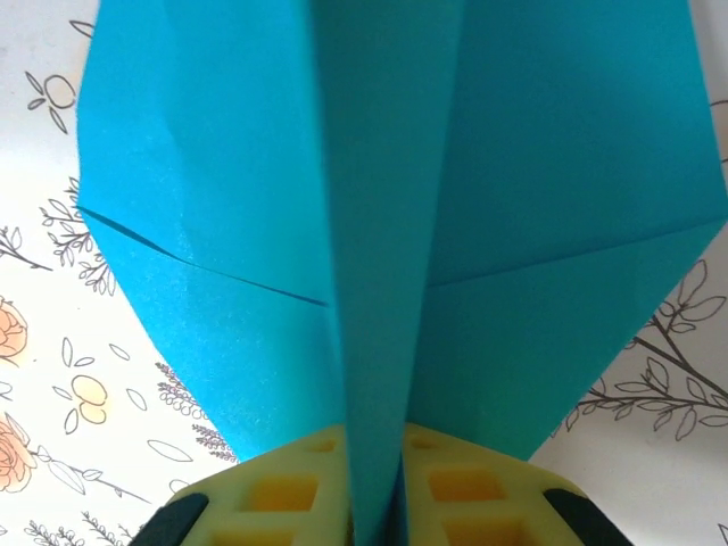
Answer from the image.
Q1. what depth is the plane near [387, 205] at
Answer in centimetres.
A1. 7.5cm.

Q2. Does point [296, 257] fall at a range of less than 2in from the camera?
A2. No.

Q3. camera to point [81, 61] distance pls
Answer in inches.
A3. 3.0in.

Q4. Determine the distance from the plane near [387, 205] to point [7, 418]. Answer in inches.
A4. 4.3in.

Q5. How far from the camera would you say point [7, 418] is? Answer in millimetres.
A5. 109mm.

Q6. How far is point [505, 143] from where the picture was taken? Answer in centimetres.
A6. 7.0cm.

